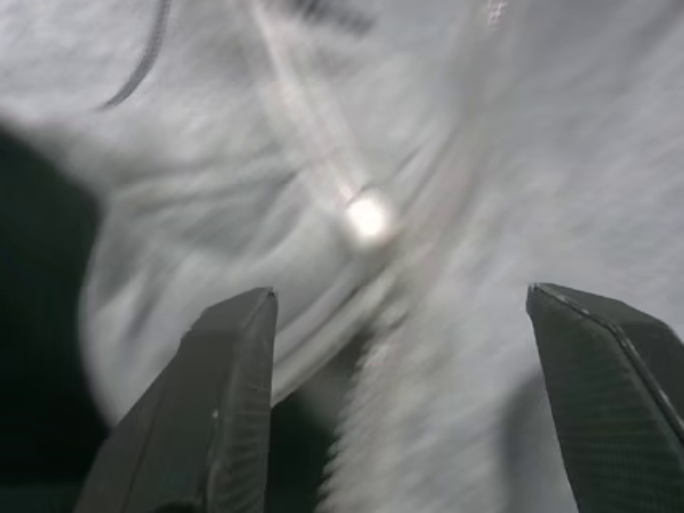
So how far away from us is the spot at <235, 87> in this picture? roughly 177 millimeters
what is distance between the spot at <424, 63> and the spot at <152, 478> roughly 146 millimeters
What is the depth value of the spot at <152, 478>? roughly 62 millimeters
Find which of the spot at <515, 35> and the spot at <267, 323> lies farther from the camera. the spot at <515, 35>
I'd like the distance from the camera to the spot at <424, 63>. roughly 179 millimeters
